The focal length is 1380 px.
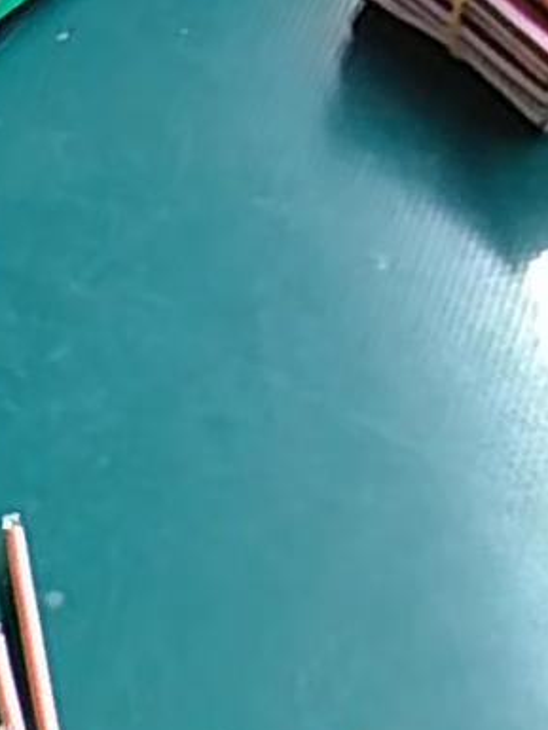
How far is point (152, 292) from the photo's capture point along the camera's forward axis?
0.245 m

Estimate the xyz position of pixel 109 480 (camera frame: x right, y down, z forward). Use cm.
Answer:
(-2.7, 1.9, 23.0)

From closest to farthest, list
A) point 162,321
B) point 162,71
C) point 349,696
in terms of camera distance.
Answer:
point 349,696
point 162,321
point 162,71

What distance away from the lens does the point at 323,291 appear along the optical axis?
247mm

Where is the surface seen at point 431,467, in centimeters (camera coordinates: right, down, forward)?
(2.5, 1.6, 23.0)

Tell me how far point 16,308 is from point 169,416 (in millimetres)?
35

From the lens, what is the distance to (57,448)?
0.763 feet

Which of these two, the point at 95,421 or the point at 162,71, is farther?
the point at 162,71

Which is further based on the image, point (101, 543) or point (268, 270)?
point (268, 270)

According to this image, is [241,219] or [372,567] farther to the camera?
[241,219]

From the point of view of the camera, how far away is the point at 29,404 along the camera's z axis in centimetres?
23.5

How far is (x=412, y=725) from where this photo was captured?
0.212 m

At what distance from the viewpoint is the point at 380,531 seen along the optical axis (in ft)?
0.741

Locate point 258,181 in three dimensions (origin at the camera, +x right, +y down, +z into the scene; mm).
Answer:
(-3, -34, 256)

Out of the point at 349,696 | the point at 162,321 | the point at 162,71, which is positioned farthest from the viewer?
the point at 162,71

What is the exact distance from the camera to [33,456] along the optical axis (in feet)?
0.760

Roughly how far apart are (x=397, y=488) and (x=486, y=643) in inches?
1.08

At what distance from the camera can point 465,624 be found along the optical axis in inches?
8.63

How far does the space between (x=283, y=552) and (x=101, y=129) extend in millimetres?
90

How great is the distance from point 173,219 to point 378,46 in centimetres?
5.6

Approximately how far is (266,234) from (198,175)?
0.059 feet

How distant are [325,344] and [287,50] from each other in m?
0.066

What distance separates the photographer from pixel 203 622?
219mm
